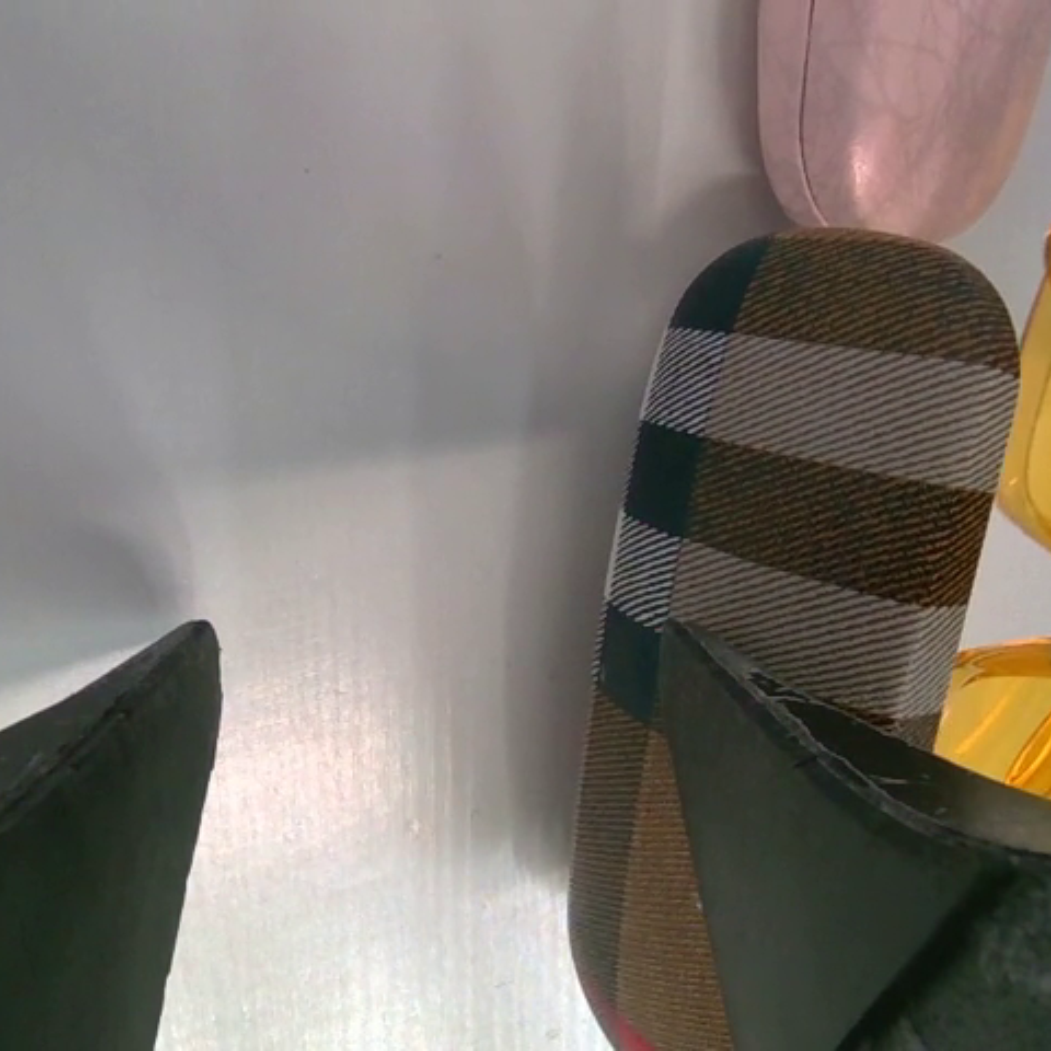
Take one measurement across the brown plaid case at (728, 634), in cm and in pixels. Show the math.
Physical size ≈ 5.2 cm
Opposite edges: (605, 606), (947, 685)
Apparent size = √((947 - 605)² + (685 - 606)²) = 351 px
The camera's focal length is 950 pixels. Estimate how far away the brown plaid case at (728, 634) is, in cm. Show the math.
Depth = focal length · physical size / apparent size = 950 · 5.2 / 351 = 14.1 cm
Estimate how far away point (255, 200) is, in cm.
14.3
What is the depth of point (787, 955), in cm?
9.4
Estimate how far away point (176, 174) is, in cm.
13.6
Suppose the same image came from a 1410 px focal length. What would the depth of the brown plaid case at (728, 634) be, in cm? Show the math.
Depth = focal length · physical size / apparent size = 1410 · 5.2 / 351 = 20.9 cm
